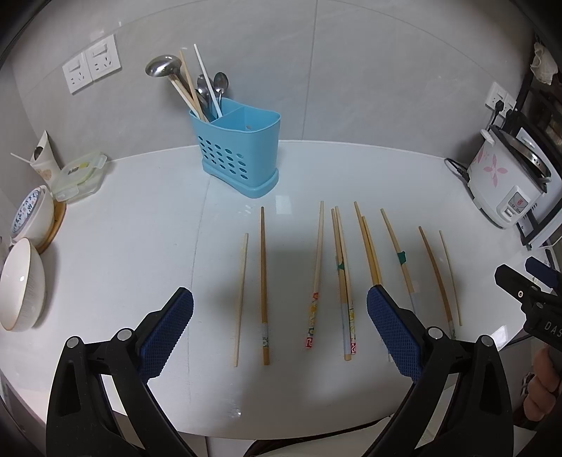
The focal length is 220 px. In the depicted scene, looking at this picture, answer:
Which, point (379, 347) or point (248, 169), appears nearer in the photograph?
point (379, 347)

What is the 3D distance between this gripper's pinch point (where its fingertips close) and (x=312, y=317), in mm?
162

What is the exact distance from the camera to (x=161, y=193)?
0.38 meters

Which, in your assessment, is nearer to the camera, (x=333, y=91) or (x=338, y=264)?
(x=338, y=264)

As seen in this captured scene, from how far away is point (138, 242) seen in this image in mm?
318

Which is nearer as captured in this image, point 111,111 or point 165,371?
point 165,371

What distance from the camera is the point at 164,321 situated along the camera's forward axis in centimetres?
7.4

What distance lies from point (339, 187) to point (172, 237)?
316 millimetres

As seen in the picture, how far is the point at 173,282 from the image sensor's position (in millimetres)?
285

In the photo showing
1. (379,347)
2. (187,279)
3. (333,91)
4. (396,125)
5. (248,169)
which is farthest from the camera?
(396,125)

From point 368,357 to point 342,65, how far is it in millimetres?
501

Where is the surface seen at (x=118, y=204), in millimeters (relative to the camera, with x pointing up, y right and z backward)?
(58, -341, -367)

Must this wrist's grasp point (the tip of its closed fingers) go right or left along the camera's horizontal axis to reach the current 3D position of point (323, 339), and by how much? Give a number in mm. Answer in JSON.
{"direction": "right", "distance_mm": 58}

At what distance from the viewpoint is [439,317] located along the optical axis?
25.8cm

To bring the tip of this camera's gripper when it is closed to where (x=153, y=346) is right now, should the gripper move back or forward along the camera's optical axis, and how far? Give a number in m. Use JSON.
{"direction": "back", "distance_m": 0.068}

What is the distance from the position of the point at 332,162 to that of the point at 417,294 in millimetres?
315

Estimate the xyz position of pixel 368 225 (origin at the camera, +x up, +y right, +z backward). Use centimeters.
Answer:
(1.1, 15.7, -35.4)

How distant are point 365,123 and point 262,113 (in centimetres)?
26.7

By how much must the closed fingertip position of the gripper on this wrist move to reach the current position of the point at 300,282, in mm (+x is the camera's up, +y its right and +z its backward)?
(-36, 30, -164)

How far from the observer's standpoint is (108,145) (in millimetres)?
408

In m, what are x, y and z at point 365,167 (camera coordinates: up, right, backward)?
(0.141, 0.193, -0.441)

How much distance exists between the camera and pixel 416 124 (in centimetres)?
42.2

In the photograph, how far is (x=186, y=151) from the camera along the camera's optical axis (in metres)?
0.46

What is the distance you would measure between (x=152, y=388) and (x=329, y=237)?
35.0 centimetres

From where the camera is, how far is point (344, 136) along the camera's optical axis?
47.0 centimetres

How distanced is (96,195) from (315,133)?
0.55 meters

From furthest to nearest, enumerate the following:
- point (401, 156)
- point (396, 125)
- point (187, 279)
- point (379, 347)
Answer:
point (401, 156), point (396, 125), point (187, 279), point (379, 347)
